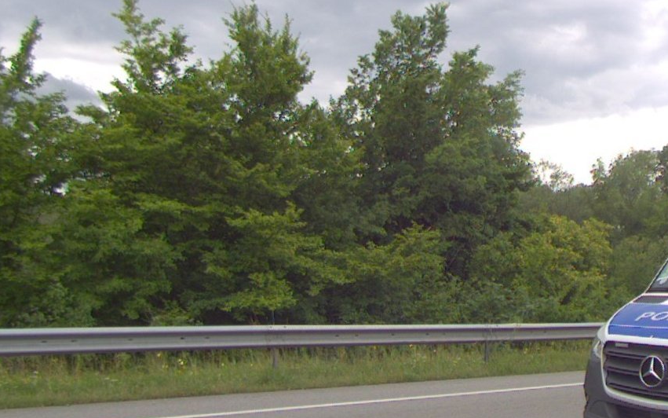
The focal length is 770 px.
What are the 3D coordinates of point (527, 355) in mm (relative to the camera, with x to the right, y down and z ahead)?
(3704, 2684, 14371)

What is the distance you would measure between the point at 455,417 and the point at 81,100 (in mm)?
12399

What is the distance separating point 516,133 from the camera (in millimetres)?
26676

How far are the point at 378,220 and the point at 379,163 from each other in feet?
6.23

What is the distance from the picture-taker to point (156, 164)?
17.2 metres

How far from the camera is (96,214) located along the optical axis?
1520 cm

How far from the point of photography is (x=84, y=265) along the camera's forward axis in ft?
48.3

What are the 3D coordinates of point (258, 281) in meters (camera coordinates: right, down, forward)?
(-1.45, 1.38, 15.24)

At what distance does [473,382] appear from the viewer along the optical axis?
34.6 feet

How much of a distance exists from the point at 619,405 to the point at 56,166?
12883mm

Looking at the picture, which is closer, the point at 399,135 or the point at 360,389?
the point at 360,389

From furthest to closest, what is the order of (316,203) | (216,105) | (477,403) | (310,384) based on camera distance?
(316,203), (216,105), (310,384), (477,403)

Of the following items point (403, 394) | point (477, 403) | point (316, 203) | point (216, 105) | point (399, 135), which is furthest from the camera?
point (399, 135)

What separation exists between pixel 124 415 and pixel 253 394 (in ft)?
5.61

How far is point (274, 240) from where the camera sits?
15.1 m

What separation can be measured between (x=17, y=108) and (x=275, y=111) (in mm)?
5474

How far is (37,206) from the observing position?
1545cm

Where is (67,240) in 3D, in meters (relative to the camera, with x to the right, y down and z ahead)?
(-4.68, 0.56, 14.33)

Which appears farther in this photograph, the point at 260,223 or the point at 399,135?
the point at 399,135

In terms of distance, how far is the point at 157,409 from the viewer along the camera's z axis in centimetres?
831

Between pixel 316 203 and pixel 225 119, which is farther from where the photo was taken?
pixel 316 203

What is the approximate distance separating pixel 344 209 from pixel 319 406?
13.2 meters

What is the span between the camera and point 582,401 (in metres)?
5.46
